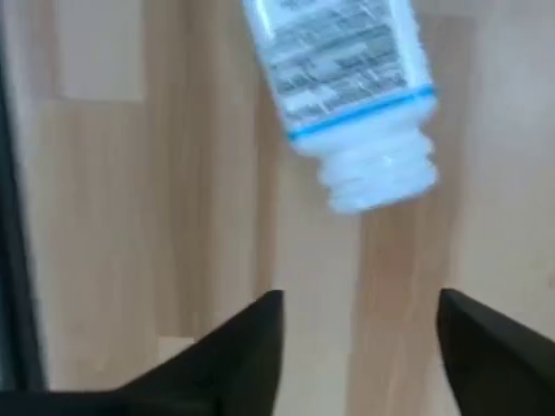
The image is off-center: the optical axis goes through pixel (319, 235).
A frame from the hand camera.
Operator: vector from the fingertips to the white bottle, camera axes (x right, y down, z forward), in cm?
Robot: -0.6, -7.2, 0.9
